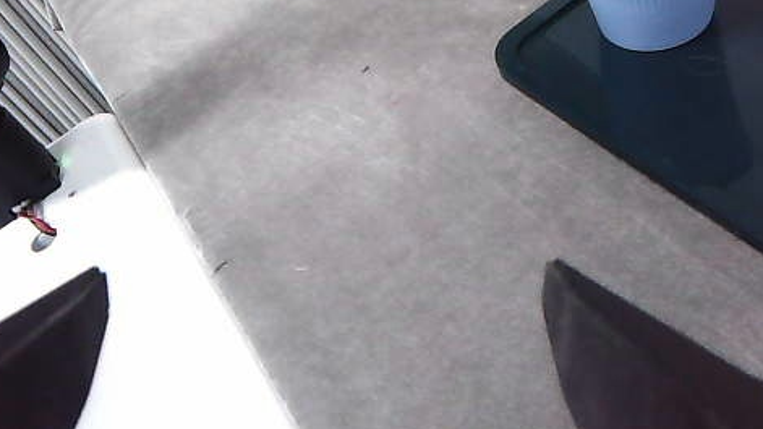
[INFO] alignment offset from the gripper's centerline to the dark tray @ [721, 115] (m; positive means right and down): [0.18, 0.05]
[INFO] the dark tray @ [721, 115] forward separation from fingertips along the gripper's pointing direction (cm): 20
